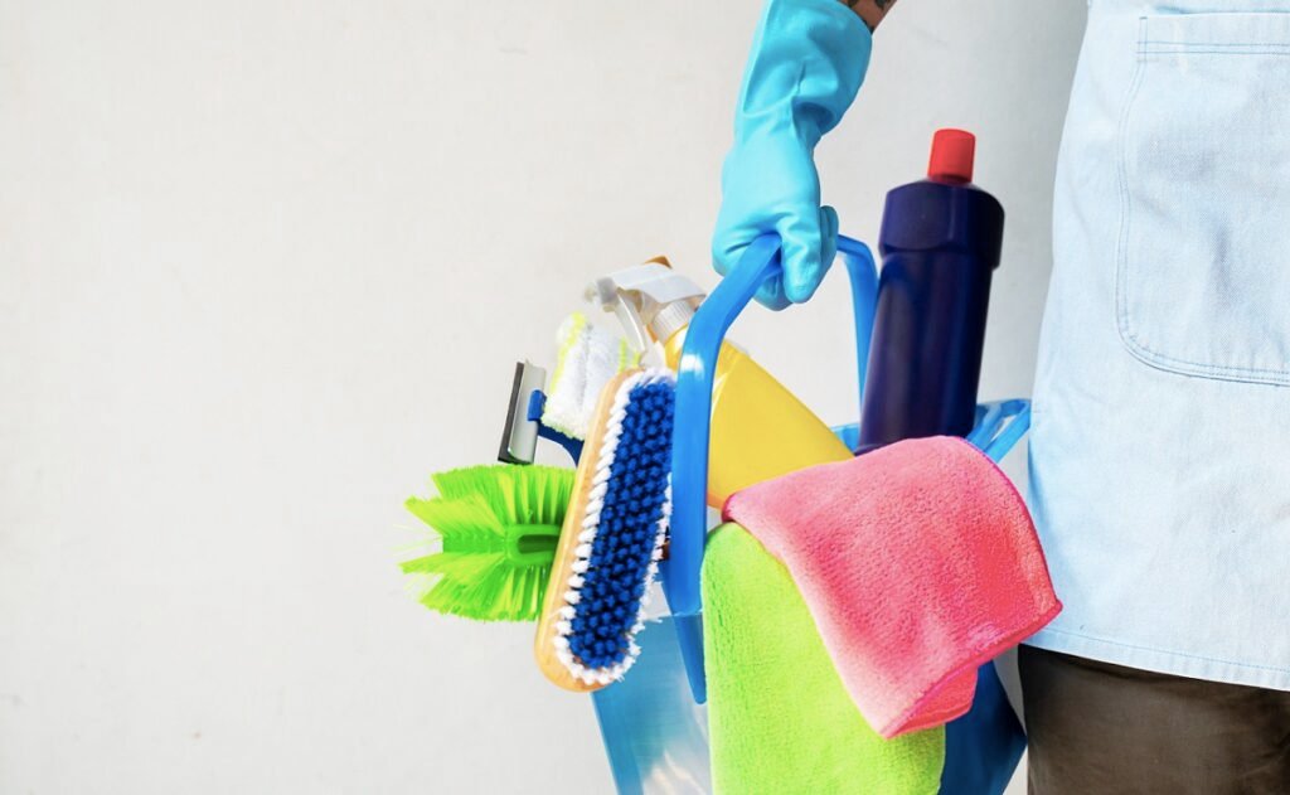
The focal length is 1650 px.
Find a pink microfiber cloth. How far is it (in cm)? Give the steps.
Pixel: (906, 571)
Opposite edges: (808, 470), (990, 658)
Apparent span = sqrt((990 - 808)**2 + (658 - 470)**2) = 262 px
Real span ~ 15.6 cm
Depth = focal length * real span / apparent span = 1650 * 15.6 / 262 = 98.2 cm
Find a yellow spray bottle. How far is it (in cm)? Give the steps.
Pixel: (737, 387)
Opposite edges: (621, 271), (796, 470)
Apparent span = sqrt((796 - 621)**2 + (470 - 271)**2) = 265 px
Real span ~ 18.4 cm
Depth = focal length * real span / apparent span = 1650 * 18.4 / 265 = 114.6 cm
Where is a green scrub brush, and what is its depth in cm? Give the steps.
Pixel: (491, 539)
Opposite edges: (449, 614), (534, 466)
Apparent span = sqrt((534 - 449)**2 + (614 - 466)**2) = 171 px
Real span ~ 10.2 cm
Depth = focal length * real span / apparent span = 1650 * 10.2 / 171 = 98.4 cm
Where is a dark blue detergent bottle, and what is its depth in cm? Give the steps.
Pixel: (932, 300)
Opposite edges: (910, 436), (959, 131)
Apparent span = sqrt((959 - 910)**2 + (436 - 131)**2) = 309 px
Real span ~ 22.6 cm
Depth = focal length * real span / apparent span = 1650 * 22.6 / 309 = 120.7 cm
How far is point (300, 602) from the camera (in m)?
1.575
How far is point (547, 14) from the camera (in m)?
1.526
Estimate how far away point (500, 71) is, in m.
1.528
